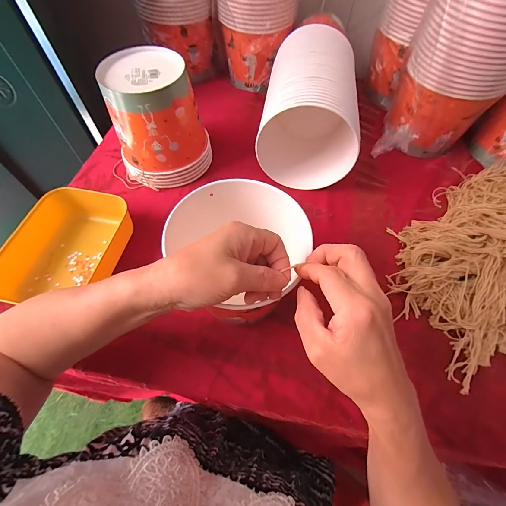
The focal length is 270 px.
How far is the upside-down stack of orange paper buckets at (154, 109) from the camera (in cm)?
46.5
